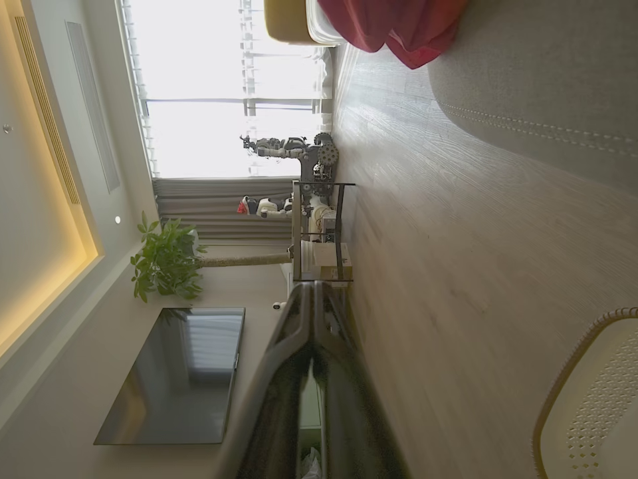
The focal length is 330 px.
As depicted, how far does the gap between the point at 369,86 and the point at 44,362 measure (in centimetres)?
314.6

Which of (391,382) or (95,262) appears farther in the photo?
(95,262)

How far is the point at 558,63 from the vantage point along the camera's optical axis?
0.534 ft

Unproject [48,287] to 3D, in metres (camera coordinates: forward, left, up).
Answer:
(2.897, 2.453, -0.439)

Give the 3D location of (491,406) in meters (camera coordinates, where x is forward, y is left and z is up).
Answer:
(0.833, -0.430, -0.418)

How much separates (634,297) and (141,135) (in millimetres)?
4318

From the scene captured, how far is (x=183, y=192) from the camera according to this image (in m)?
4.00

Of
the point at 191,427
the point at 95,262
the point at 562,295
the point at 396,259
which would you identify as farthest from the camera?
the point at 95,262

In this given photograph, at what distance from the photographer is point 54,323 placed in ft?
8.81

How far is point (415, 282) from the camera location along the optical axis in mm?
1333

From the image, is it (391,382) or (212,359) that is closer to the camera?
(391,382)

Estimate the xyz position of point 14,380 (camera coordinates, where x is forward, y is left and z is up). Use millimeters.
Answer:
(2264, 2197, -1018)

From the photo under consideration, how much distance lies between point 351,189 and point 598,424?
233.5 cm

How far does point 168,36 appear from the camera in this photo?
338.6cm

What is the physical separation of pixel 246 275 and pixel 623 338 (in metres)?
3.32

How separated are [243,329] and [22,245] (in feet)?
6.47

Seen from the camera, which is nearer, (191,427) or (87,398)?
(191,427)

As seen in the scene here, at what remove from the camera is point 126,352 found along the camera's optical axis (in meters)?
2.81

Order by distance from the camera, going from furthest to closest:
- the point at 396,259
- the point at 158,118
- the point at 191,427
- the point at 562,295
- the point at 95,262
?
the point at 158,118, the point at 95,262, the point at 191,427, the point at 396,259, the point at 562,295

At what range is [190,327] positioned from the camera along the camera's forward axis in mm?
2784

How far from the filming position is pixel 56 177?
3063mm

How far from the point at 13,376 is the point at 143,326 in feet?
3.26

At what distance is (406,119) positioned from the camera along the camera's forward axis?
1.41 m
